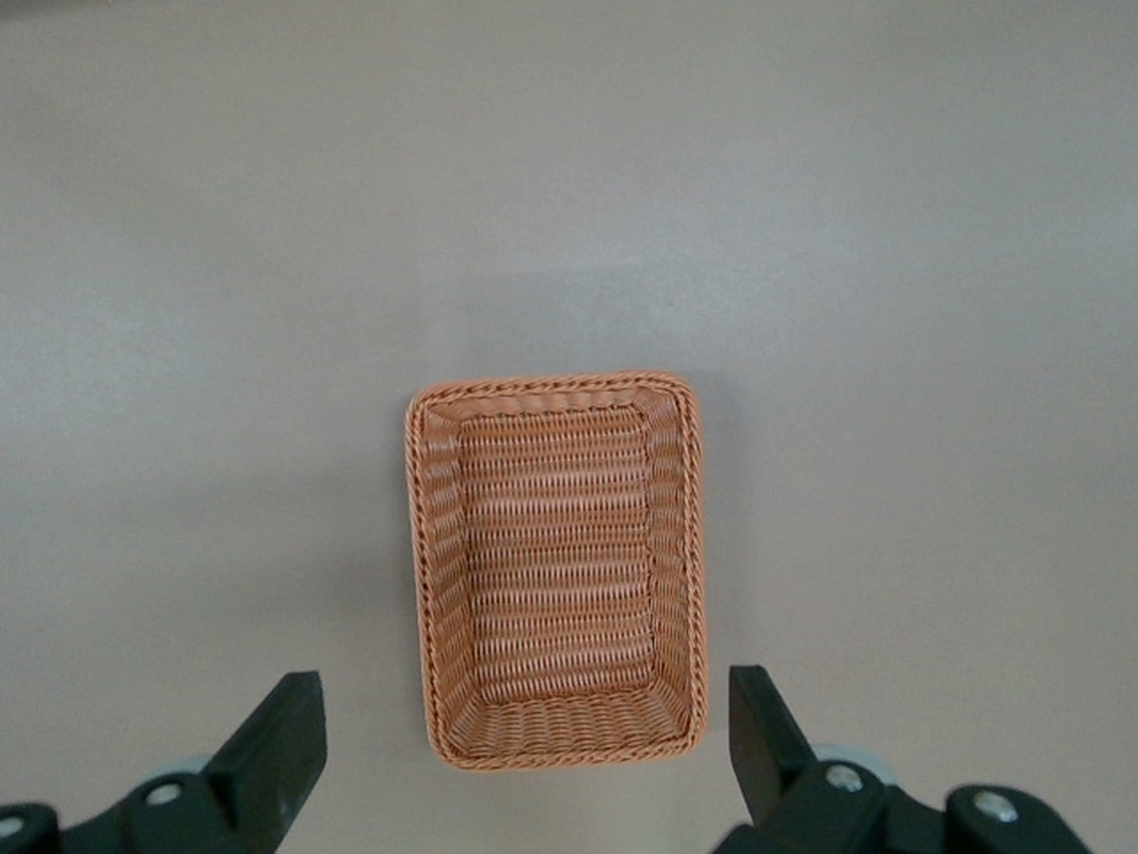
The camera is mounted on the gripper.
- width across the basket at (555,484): 238 millimetres
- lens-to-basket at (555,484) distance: 629 millimetres
